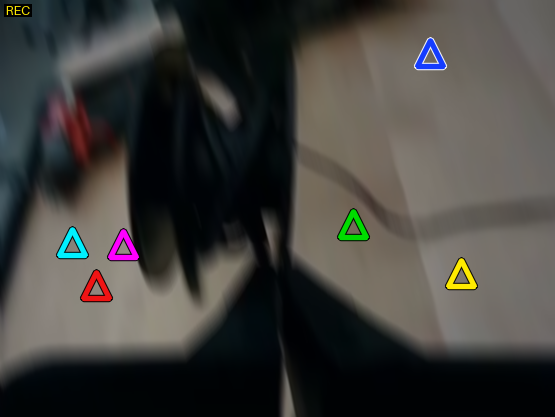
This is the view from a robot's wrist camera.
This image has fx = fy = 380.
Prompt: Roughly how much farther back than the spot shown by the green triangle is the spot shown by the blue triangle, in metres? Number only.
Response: 0.058

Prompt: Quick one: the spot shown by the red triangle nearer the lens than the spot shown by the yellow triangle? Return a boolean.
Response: False

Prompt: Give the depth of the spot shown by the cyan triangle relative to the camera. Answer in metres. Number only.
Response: 0.439

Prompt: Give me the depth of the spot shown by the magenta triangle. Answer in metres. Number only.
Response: 0.411

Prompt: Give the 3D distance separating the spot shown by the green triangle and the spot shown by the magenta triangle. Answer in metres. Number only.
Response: 0.254

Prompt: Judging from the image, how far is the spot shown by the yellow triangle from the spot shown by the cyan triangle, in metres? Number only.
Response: 0.417

